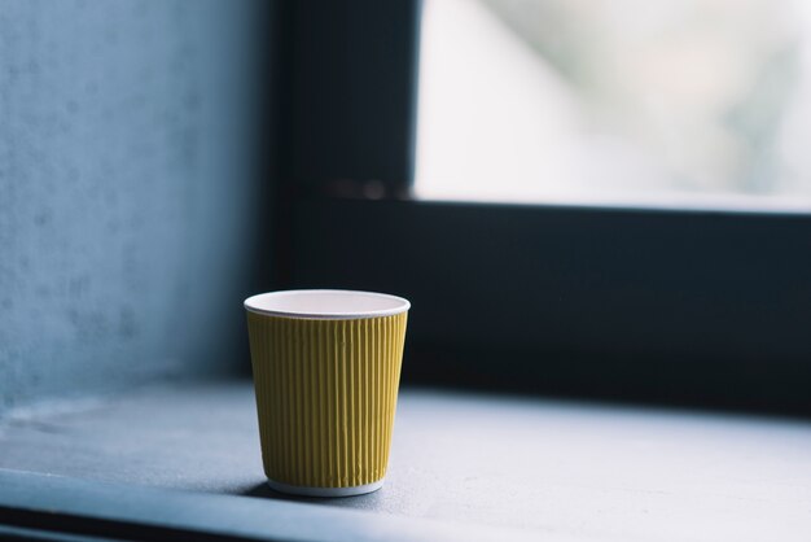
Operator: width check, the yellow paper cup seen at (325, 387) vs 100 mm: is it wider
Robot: no
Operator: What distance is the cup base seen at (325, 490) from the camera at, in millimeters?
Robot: 755 mm
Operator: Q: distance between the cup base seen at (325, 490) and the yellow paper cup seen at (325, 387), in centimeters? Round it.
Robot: 5 cm
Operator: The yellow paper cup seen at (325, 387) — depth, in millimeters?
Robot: 739 mm
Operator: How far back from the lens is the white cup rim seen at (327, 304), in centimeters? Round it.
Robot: 80 cm
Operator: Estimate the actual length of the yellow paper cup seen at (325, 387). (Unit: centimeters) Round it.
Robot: 10 cm
